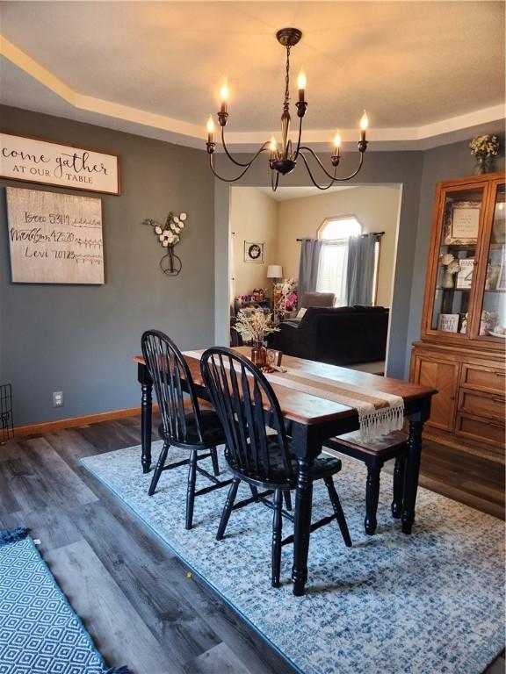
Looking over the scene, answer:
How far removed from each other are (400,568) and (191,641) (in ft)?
3.21

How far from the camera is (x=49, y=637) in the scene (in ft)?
4.81

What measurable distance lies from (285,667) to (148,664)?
462 millimetres

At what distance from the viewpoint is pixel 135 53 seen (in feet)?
7.63

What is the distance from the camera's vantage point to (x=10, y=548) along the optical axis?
192cm

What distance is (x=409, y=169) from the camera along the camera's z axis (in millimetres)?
3727

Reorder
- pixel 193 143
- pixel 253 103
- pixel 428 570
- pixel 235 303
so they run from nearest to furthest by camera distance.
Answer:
pixel 428 570 → pixel 253 103 → pixel 193 143 → pixel 235 303

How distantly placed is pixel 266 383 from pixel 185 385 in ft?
2.35

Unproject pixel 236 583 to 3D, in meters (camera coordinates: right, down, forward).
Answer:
(-0.07, 1.05, 1.74)

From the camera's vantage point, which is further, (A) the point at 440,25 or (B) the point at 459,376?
(B) the point at 459,376

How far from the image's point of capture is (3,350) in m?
3.08

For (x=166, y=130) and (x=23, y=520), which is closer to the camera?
(x=23, y=520)

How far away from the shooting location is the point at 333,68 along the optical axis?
2.46 m

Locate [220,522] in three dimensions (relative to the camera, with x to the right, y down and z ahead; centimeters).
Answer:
(-16, 92, 201)

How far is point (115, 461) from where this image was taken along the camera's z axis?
112 inches

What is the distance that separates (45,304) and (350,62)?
2725mm

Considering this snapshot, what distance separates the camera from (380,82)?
2.61m

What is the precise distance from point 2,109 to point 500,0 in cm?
308

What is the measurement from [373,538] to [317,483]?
2.08 feet

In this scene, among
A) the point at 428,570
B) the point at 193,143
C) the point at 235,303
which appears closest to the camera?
the point at 428,570

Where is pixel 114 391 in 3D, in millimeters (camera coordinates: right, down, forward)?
(-1245, 494, 3666)

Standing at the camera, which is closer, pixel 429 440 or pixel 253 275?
pixel 429 440

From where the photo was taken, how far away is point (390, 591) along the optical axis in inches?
67.6
